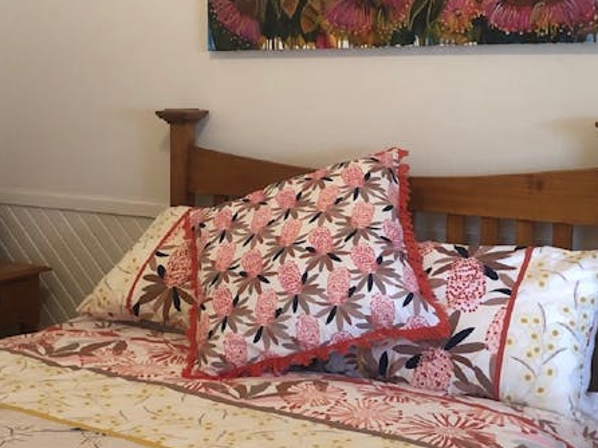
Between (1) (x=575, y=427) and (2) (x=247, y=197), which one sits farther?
(2) (x=247, y=197)

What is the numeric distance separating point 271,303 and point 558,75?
910 mm

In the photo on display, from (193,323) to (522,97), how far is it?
998 millimetres

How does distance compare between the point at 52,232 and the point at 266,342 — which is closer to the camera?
the point at 266,342

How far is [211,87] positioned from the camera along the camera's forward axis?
317cm

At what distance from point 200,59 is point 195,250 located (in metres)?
0.74

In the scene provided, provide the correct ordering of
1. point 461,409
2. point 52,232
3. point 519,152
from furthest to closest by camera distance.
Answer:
point 52,232 → point 519,152 → point 461,409

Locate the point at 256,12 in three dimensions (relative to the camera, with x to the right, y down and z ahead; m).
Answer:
(-0.12, -0.61, 3.00)

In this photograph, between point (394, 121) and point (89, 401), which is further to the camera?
point (394, 121)

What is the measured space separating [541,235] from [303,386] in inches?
28.9

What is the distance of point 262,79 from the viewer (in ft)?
10.0

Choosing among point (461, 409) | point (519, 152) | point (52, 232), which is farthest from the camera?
point (52, 232)

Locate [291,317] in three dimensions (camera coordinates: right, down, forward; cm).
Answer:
(-2, 21, 239)

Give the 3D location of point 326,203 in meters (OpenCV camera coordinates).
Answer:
(0.07, -0.05, 2.52)

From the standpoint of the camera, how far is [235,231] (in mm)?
2582

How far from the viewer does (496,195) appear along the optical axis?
2.64 metres

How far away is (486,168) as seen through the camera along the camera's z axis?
2.73 meters

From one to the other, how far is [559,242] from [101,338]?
3.92ft

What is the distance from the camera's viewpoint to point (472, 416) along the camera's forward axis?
221 centimetres

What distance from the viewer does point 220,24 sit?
10.1ft

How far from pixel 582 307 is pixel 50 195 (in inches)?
75.7

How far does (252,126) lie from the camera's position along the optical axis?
3.09 metres

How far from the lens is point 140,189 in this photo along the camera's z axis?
3.35 metres
